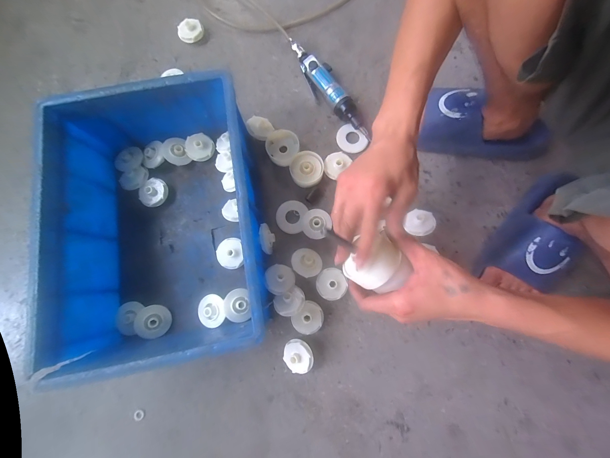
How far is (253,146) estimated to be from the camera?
0.504 meters

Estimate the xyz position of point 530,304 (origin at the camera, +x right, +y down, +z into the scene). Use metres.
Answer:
(0.222, 0.074, 0.254)

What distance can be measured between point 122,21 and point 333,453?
0.985 metres

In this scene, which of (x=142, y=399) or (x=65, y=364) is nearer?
(x=65, y=364)

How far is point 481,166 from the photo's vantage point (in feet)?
1.702

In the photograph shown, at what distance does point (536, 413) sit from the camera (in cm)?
43.1

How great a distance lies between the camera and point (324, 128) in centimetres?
52.3

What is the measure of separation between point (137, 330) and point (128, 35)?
632mm

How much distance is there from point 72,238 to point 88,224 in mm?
39

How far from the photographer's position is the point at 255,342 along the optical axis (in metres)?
0.316

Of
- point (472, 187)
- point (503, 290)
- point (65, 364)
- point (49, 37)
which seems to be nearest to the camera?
point (503, 290)

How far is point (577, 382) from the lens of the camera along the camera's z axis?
45.8 cm

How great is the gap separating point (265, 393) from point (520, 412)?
43.0 cm

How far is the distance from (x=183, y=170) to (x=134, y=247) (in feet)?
0.569

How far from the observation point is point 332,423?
17.03 inches

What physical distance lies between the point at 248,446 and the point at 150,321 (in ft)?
0.864

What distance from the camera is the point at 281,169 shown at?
512 millimetres

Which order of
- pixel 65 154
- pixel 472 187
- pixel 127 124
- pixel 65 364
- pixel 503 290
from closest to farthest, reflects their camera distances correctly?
pixel 503 290, pixel 65 364, pixel 65 154, pixel 127 124, pixel 472 187

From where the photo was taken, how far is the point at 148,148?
49.3 centimetres

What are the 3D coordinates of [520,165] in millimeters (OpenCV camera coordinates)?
(426, -125, 511)

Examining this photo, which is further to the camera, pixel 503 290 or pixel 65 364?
pixel 65 364

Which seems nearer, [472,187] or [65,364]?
[65,364]

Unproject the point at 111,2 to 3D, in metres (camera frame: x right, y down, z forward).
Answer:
(-0.456, -0.533, 0.609)
